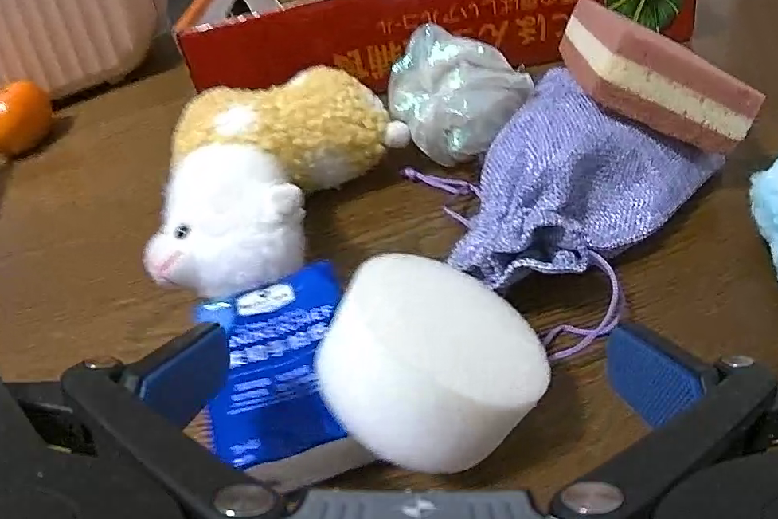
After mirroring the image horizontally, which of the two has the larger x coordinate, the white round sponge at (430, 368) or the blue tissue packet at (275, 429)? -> the blue tissue packet
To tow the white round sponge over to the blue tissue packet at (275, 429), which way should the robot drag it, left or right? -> left
